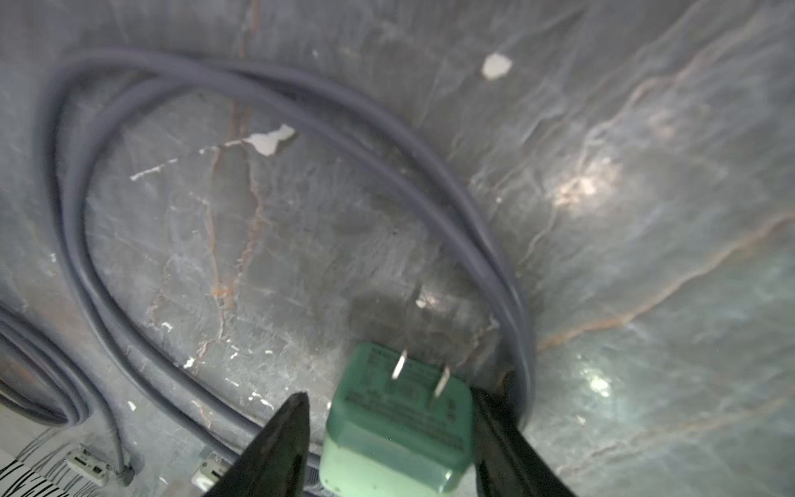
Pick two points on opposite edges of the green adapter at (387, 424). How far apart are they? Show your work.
Real size ≈ 4.1 cm
Opposite edges: (328, 415), (472, 438)
Size in pixels = √((472 - 328)² + (438 - 415)²) = 146 px
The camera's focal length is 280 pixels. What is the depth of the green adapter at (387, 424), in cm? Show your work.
Depth = focal length · real size / size in pixels = 280 · 4.1 / 146 = 7.9 cm
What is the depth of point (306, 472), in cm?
8.1
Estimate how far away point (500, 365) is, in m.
0.09
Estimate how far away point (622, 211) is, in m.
0.06
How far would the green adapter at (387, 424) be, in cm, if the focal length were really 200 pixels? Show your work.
Depth = focal length · real size / size in pixels = 200 · 4.1 / 146 = 5.6 cm
